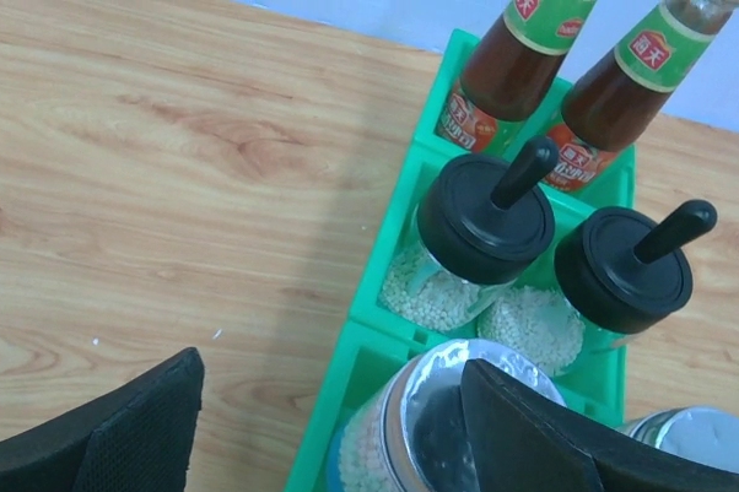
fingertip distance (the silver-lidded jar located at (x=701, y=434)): 4.7 inches
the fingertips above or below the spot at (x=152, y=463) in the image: above
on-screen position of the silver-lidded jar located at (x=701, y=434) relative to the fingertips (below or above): below
